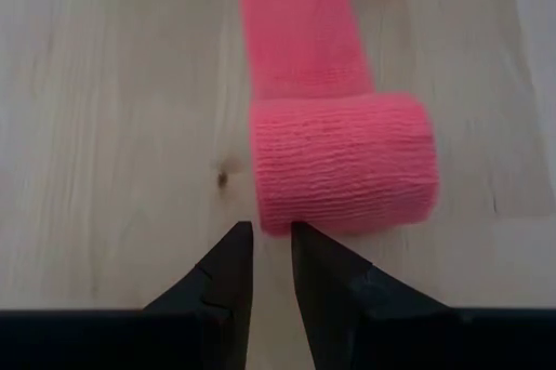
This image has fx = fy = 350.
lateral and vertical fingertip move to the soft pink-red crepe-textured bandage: Right 2 cm, up 2 cm
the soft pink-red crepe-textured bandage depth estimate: 11 cm
